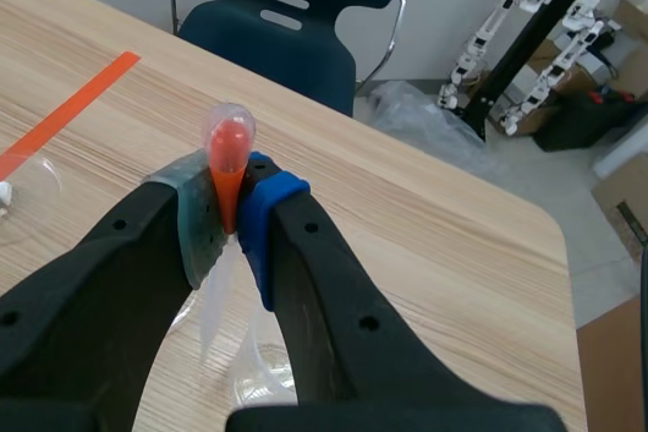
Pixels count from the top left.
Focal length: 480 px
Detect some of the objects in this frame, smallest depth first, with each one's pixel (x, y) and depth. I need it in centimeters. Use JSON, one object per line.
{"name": "clear petri dish", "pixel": [185, 311], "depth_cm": 36.6}
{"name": "clear plastic bag", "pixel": [401, 110], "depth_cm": 170.5}

